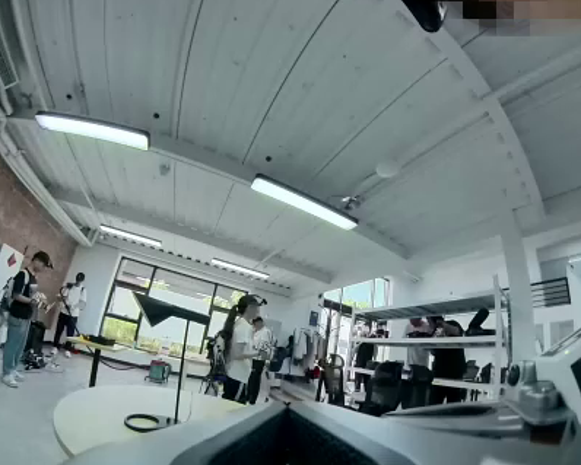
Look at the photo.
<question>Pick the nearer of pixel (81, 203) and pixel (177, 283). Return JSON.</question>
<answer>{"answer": "pixel (81, 203)"}</answer>
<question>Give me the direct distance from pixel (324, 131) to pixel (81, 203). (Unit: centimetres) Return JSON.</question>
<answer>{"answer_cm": 385}</answer>
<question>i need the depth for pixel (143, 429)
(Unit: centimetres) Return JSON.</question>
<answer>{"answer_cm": 44}</answer>
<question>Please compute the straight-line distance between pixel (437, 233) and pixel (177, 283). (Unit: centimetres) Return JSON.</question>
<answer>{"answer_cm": 515}</answer>
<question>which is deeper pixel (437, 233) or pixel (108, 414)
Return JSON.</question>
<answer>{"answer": "pixel (437, 233)"}</answer>
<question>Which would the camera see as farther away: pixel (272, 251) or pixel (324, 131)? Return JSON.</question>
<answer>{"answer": "pixel (272, 251)"}</answer>
